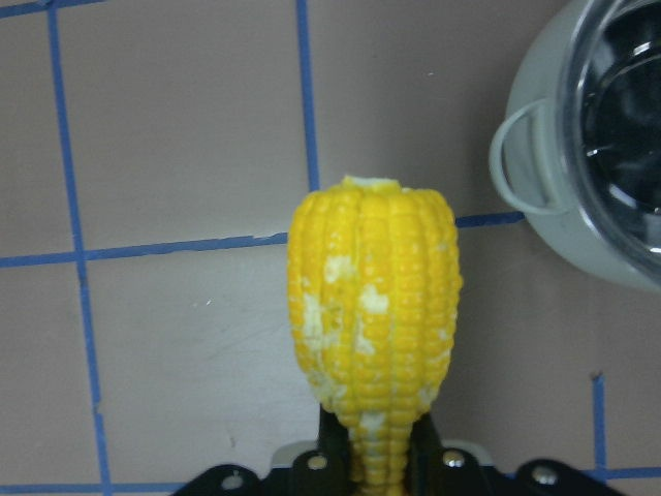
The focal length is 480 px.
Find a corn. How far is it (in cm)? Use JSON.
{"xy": [375, 279], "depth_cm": 11.5}
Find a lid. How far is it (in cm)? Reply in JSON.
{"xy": [609, 123], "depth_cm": 34.1}
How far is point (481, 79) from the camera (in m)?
0.399
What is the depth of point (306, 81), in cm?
41.6
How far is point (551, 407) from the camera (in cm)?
41.6
